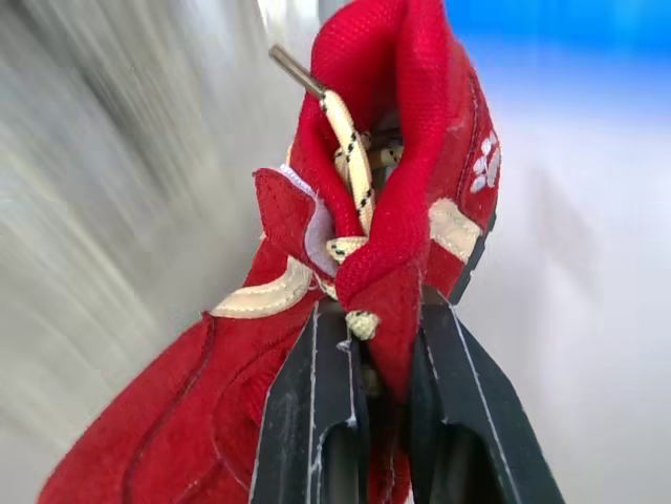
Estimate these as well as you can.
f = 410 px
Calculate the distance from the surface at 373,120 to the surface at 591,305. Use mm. 169 millimetres
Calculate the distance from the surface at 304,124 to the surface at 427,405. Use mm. 63 millimetres
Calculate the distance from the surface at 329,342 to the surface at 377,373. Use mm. 10 millimetres
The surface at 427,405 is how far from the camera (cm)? 6.2 centimetres
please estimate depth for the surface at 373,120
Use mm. 97 millimetres
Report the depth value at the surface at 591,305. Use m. 0.202 metres
